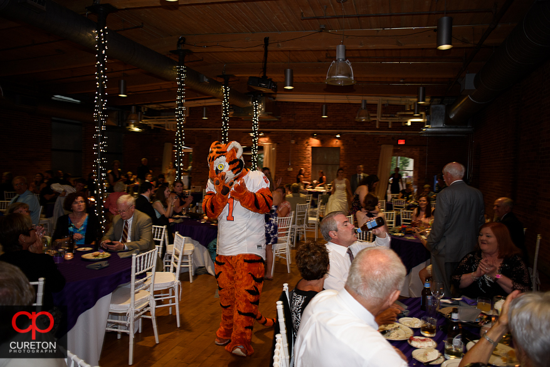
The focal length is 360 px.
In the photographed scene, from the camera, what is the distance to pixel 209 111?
52.2ft

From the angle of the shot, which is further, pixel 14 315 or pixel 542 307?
pixel 14 315

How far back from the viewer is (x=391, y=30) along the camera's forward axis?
642cm

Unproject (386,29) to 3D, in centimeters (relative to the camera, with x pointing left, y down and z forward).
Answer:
(-192, -265, 626)

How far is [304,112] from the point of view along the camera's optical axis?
14750 millimetres

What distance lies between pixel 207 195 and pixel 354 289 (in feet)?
7.73

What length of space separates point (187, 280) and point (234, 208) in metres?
2.76

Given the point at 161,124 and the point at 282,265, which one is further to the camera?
the point at 161,124

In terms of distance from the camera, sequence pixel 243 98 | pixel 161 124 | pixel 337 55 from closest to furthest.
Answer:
pixel 337 55 < pixel 243 98 < pixel 161 124

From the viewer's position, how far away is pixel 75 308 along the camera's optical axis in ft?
9.25

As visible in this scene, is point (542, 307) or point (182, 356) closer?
point (542, 307)

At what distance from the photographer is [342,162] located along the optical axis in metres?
14.5

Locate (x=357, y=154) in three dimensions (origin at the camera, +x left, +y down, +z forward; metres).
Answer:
(-3.26, -1.16, 14.36)

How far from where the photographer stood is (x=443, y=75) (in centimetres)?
831

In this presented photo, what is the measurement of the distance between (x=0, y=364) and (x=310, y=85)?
35.7 feet

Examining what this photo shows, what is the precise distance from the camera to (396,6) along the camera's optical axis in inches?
214

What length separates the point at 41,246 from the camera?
308 centimetres

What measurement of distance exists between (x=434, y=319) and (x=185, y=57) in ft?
27.2

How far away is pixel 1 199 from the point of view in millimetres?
8703

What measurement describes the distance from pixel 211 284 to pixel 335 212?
3.27 m

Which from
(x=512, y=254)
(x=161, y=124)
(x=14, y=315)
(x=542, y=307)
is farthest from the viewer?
(x=161, y=124)

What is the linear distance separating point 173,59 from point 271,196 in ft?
18.8

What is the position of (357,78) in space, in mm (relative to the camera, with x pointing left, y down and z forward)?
(-2301, -2911, 10141)
